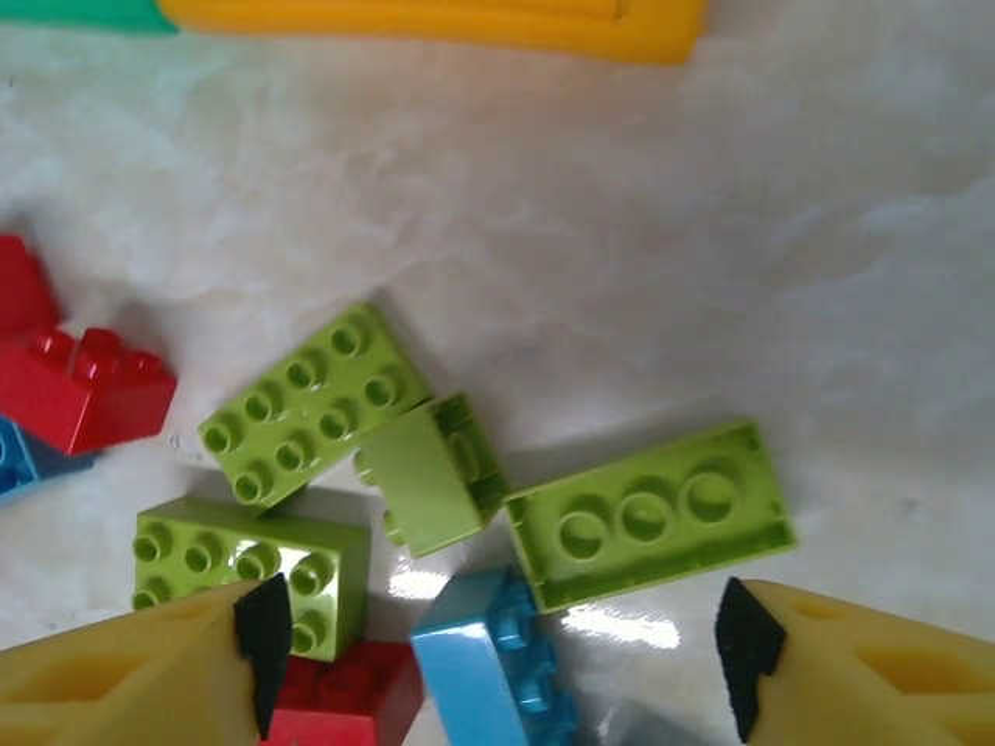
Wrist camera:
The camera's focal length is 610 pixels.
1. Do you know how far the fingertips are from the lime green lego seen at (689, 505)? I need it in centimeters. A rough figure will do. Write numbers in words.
seven centimetres
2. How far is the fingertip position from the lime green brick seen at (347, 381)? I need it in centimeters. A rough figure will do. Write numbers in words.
nine centimetres
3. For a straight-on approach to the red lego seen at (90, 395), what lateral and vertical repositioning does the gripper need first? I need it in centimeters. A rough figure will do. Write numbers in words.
eleven centimetres left, zero centimetres up
